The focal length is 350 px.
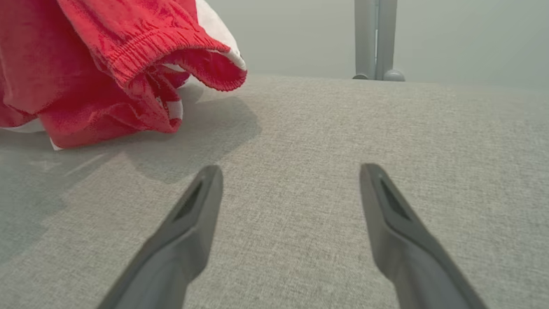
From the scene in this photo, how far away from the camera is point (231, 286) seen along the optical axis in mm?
177

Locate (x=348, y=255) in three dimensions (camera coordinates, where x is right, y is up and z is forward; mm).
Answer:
(39, -53, 182)

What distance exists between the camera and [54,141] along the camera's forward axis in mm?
295

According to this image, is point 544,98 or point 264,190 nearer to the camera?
point 264,190

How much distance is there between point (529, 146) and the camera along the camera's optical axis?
23.5 centimetres

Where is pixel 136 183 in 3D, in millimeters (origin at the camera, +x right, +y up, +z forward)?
(-102, -21, 256)

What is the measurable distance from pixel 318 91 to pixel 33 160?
27.2 cm

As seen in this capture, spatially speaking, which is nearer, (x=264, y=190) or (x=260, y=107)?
(x=264, y=190)

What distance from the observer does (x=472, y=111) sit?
283mm

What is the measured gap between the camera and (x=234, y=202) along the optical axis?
0.225 metres

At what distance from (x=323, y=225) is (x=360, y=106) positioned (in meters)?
0.144

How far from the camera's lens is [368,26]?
1.986ft

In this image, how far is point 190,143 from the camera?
0.289 metres

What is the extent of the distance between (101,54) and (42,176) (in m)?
0.136

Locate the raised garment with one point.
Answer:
(67,22)

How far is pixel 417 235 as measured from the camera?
8.0 cm

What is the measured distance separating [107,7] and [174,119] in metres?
0.120

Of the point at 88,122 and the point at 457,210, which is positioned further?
the point at 88,122
